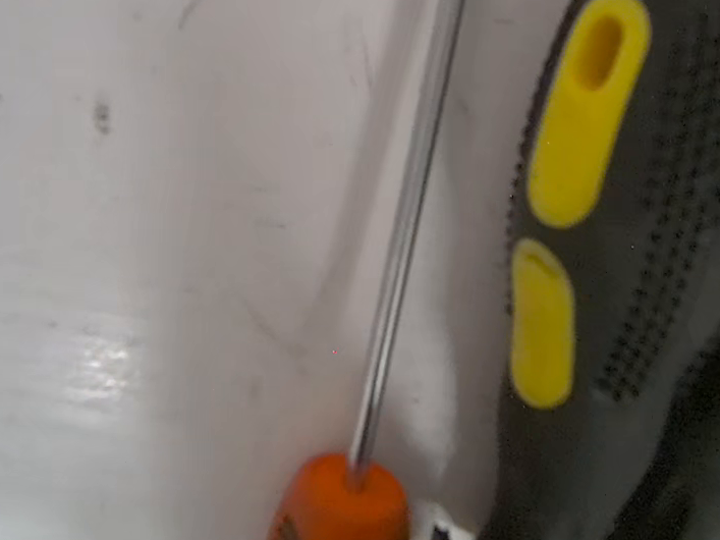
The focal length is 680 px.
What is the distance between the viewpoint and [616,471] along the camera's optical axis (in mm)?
82

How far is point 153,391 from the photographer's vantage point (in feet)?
0.315

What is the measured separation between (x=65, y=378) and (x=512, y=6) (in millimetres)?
75

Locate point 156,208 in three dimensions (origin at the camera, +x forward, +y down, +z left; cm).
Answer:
(8.7, -0.8, 2.6)

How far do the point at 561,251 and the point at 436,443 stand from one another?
4.1cm

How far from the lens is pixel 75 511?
0.334 feet

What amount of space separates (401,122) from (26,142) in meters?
0.047

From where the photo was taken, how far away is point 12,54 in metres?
0.079

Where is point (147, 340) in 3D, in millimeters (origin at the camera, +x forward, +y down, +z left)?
(93, 9, 29)

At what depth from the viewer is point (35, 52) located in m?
0.079

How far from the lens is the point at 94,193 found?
8.6 centimetres

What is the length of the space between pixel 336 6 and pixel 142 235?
0.121 ft

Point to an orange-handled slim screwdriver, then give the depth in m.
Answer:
(399, 229), 0.091 m

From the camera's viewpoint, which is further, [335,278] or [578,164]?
[335,278]

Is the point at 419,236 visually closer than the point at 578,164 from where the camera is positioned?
No

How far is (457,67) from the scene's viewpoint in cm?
8.3

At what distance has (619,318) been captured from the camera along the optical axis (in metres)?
0.071
